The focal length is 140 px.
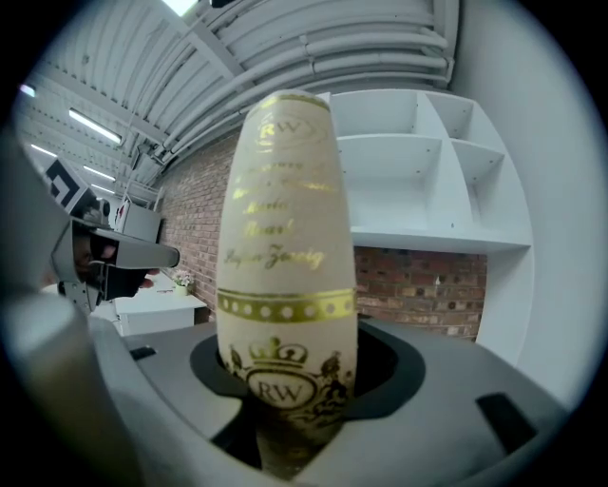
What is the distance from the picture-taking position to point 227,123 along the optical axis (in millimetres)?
1301

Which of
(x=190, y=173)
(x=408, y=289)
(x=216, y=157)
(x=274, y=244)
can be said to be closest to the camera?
(x=274, y=244)

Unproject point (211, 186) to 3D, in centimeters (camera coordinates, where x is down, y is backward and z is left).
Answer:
(-53.3, -119.5, 90.0)

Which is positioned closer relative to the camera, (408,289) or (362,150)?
(362,150)

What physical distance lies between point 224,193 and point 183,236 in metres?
0.715

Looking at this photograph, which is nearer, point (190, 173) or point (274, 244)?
point (274, 244)

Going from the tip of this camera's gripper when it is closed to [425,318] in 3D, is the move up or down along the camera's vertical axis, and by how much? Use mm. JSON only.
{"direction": "down", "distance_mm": 281}

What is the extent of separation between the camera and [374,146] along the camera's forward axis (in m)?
0.414

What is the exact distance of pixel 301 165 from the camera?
0.192 feet

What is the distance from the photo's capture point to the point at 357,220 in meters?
0.587

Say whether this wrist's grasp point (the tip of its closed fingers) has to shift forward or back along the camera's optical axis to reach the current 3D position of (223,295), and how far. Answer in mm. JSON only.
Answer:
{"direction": "back", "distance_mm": 52}

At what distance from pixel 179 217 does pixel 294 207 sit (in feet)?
6.663

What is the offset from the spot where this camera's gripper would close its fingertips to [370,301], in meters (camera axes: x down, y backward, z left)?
(0.213, -0.473, -0.298)

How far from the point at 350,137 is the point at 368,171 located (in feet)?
0.648

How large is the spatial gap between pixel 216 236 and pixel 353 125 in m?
1.183

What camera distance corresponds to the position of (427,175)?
437mm

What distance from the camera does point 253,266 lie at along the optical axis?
0.051 m

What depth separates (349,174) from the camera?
600mm

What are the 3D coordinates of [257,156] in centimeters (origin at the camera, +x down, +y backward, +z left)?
(-4.1, -6.1, 2.2)

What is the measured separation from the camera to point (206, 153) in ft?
4.746

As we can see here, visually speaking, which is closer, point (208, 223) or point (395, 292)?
point (395, 292)

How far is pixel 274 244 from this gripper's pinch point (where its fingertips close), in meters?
0.076

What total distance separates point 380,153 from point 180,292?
5.066 ft

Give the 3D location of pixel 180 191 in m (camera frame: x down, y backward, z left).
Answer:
(-0.690, -1.539, 1.703)

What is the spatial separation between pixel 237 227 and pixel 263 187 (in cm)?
2.0

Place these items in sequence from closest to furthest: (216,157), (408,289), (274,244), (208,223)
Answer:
(274,244) < (408,289) < (208,223) < (216,157)

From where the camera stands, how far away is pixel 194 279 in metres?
1.056
